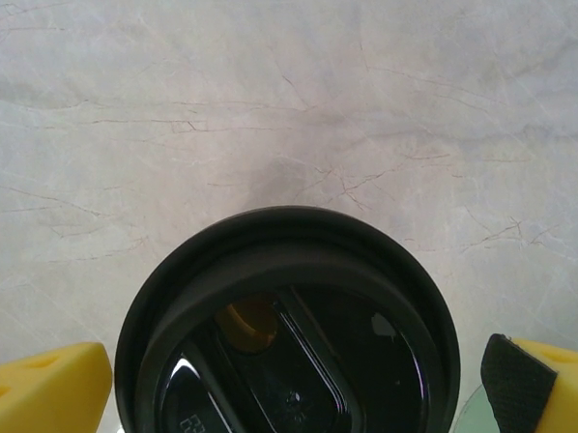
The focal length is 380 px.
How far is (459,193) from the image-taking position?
206mm

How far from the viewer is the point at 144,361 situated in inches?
3.16

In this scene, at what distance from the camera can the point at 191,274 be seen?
8.9 cm

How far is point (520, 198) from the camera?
207 millimetres

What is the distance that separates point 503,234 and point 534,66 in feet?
0.30

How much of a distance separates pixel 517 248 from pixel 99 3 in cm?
25.7

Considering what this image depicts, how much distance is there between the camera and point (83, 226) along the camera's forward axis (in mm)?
200

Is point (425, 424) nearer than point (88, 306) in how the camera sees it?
Yes

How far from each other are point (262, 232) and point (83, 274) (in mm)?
153

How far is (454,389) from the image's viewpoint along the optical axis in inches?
3.65

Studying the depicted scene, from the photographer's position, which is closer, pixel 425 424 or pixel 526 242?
pixel 425 424

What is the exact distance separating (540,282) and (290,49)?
0.620 feet

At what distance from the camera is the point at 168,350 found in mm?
80

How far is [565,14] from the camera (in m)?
0.20

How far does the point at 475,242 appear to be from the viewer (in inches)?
8.21

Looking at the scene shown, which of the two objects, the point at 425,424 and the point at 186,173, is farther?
the point at 186,173

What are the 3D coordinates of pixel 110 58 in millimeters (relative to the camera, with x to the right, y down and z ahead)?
(-91, -80, 193)

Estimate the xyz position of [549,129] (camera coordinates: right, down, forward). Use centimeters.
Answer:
(14.2, -4.8, 20.4)

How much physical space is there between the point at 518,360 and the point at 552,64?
190mm

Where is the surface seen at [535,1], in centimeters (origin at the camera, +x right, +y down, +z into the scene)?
(13.0, -11.3, 19.8)

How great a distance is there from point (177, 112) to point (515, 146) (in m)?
0.18
